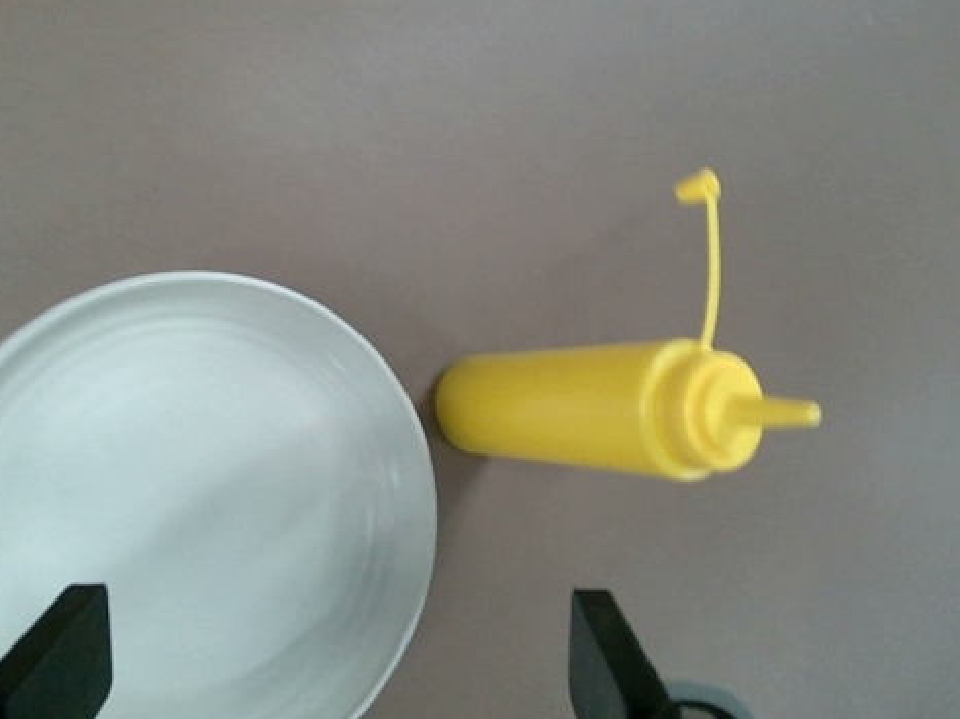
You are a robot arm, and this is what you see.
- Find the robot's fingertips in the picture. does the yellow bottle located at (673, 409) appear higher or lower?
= higher
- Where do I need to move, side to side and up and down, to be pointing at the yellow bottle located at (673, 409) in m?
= 0.101 to the right, then 0.020 up
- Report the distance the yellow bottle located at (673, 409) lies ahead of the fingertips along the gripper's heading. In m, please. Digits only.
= 0.097
